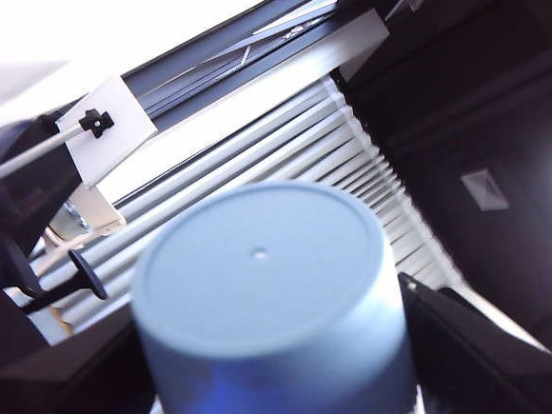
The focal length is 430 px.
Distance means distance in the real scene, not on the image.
**How far would I have to move to get from the spot at x=276, y=138 to the spot at x=155, y=336 in a straight line?**
3.1 m.

**Check which of the blue cup located at x=261, y=258 and the spot at x=292, y=93 is farther from the camera.**
The spot at x=292, y=93.

**Quick one: depth of the spot at x=321, y=57?**
3.1 m.

**Between the spot at x=276, y=138 and the spot at x=15, y=246, which is at greater depth?**
The spot at x=276, y=138.

